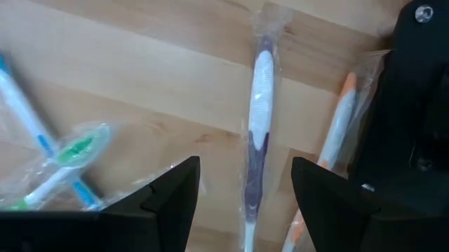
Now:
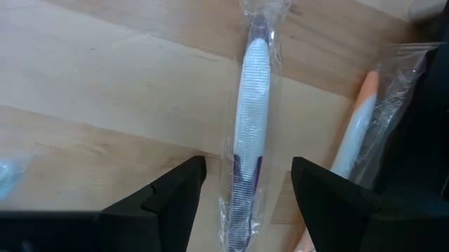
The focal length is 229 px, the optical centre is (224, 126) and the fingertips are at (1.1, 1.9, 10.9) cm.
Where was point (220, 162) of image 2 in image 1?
[238, 139]
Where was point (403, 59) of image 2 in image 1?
[369, 62]
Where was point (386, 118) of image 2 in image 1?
[359, 106]
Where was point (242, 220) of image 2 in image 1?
[255, 180]
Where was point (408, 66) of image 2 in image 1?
[372, 67]
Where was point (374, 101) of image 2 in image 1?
[354, 95]
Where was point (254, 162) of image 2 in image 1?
[263, 138]
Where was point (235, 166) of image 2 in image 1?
[249, 142]
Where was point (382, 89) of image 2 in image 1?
[359, 85]
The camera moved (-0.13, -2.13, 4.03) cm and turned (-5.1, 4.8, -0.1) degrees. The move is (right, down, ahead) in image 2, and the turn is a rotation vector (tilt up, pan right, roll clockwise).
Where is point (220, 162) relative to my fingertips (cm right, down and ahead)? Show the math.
In image 1: (238, 139)
Lens distortion: small
With the camera's turn undone = (238, 139) rotated by (5.1, -4.8, 0.1) degrees = (219, 119)
Disparity in y = 119 − 162 = -43 px
Pixels from centre = 119 − 126 = -7 px
Depth = (focal length × move down − pixels from centre × move ahead) ÷ disparity = (229 × (-2.13) − (-7) × 4.03) ÷ (-43) = (-487.77 − (-28.21)) ÷ (-43) = -459.56 ÷ (-43) = 10.7 cm
Right of the camera = (x − centre x) × depth ÷ focal length = (220 − 224) × 10.7 ÷ 229 = -0.2 cm
Down from the camera = (y − centre y) × depth ÷ focal length = (162 − 126) × 10.7 ÷ 229 = 1.7 cm
From the fingertips = (right, down, depth) − fingertips = (-0.2, 1.7, 10.7) − (1.1, 1.9, 10.9) = (-1.3, -0.2, -0.2) cm
Between the fingers? yes
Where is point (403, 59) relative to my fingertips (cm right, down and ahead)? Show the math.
In image 1: (369, 62)
Lens distortion: small
With the camera's turn undone = (369, 62) rotated by (5.1, -4.8, 0.1) degrees = (347, 43)
Disparity in x = 347 − 403 = -56 px
Pixels from centre = 347 − 224 = 123 px
Depth = (focal length × move right − pixels from centre × move ahead) ÷ disparity = (229 × (-0.13) − 123 × 4.03) ÷ (-56) = (-29.77 − 495.69) ÷ (-56) = -525.46 ÷ (-56) = 9.4 cm
Right of the camera = (x − centre x) × depth ÷ focal length = (403 − 224) × 9.4 ÷ 229 = 7.3 cm
Down from the camera = (y − centre y) × depth ÷ focal length = (59 − 126) × 9.4 ÷ 229 = -2.8 cm
From the fingertips = (right, down, depth) − fingertips = (7.3, -2.8, 9.4) − (1.1, 1.9, 10.9) = (6.2, -4.7, -1.5) cm
Between the fingers? no
